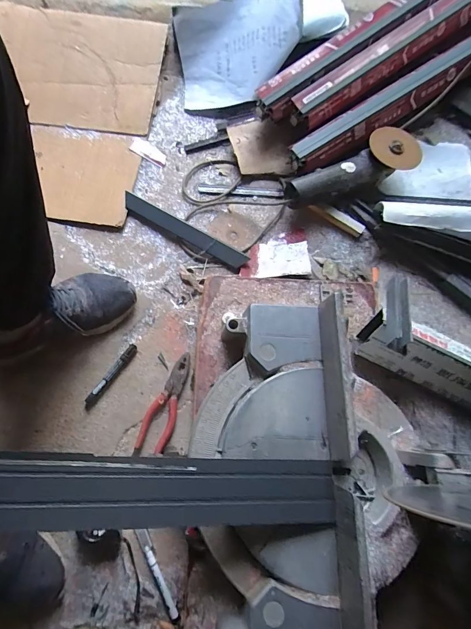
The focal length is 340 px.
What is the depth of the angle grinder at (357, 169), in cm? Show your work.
Edge pixels: (288, 199), (416, 139)
Real size across the line of sight ≈ 28.1 cm
Size in pixels = √((416 − 288)² + (199 − 139)²) = 141 px
Depth = focal length × real size / size in pixels = 340 × 28.1 / 141 = 67.8 cm
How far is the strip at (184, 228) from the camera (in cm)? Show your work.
Edge pixels: (125, 201), (244, 265)
Real size across the line of sight ≈ 26.9 cm
Size in pixels = √((244 − 125)² + (265 − 201)²) = 135 px
Depth = focal length × real size / size in pixels = 340 × 26.9 / 135 = 67.7 cm
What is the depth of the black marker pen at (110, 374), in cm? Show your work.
Edge pixels: (136, 346), (84, 408)
Real size across the line of sight ≈ 14.5 cm
Size in pixels = √((136 − 84)² + (408 − 346)²) = 81 px
Depth = focal length × real size / size in pixels = 340 × 14.5 / 81 = 60.9 cm
